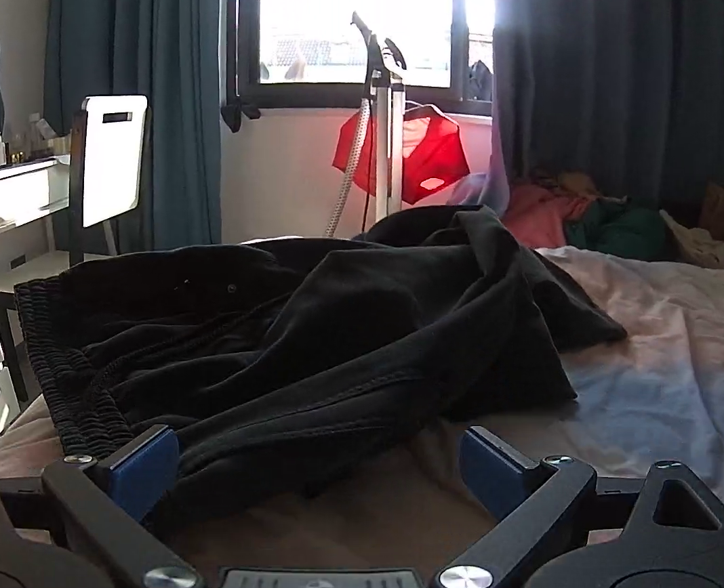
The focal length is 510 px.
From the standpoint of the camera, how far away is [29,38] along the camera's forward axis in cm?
148.6

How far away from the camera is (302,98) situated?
1801mm

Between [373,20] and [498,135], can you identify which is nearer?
[498,135]

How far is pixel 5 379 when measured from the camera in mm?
1103

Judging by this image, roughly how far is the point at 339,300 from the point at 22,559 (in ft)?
1.099

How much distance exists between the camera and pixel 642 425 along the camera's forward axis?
41.7cm

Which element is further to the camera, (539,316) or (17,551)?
(539,316)

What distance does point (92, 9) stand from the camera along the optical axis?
155.6 cm

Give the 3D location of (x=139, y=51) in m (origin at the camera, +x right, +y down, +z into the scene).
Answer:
(-0.822, -0.931, 1.639)

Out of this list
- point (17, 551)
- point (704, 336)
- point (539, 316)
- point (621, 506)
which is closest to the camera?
point (17, 551)

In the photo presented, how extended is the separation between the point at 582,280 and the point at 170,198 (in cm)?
151.2

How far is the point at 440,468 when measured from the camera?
0.329 m

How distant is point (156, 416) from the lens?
338 millimetres

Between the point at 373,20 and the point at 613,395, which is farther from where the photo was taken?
the point at 373,20

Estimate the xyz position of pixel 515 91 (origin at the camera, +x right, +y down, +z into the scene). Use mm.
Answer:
(505, -655, 1507)

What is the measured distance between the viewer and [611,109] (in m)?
1.639

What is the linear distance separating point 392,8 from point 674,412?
1.807 metres

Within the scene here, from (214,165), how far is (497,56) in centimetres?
107.0

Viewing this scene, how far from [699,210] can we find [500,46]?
1038mm

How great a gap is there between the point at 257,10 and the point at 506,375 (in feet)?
6.071

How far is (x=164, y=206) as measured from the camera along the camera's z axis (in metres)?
1.783

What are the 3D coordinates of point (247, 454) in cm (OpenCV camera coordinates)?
(-6.1, 8.7, 26.1)

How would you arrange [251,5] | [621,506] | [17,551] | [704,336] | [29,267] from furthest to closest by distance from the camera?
[251,5] → [29,267] → [704,336] → [621,506] → [17,551]
